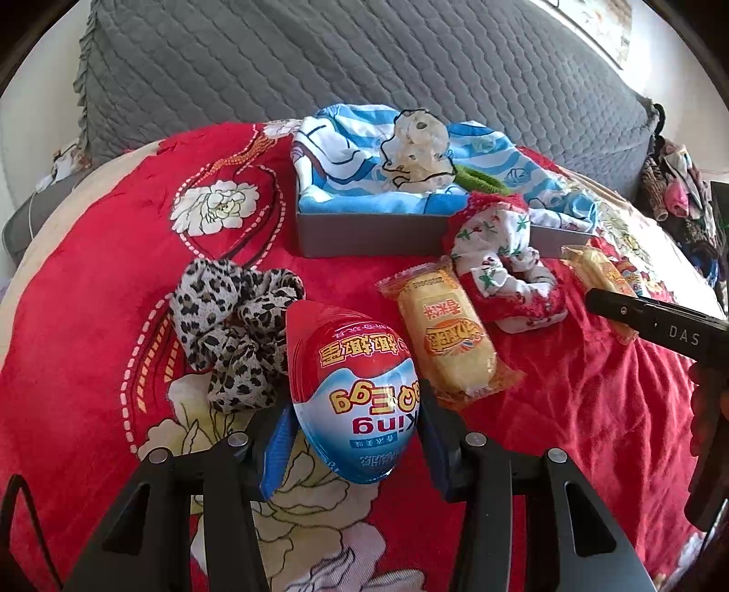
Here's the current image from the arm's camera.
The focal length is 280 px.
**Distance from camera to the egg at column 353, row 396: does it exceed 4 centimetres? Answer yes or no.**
Yes

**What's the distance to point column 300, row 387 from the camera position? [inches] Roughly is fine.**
The depth is 4 inches.

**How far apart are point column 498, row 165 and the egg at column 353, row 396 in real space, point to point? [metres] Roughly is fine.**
About 0.41 metres.

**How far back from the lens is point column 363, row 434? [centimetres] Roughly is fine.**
That's 9 centimetres.

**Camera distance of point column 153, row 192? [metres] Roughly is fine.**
Roughly 0.22 metres from the viewpoint.

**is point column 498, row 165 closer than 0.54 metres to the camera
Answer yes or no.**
Yes

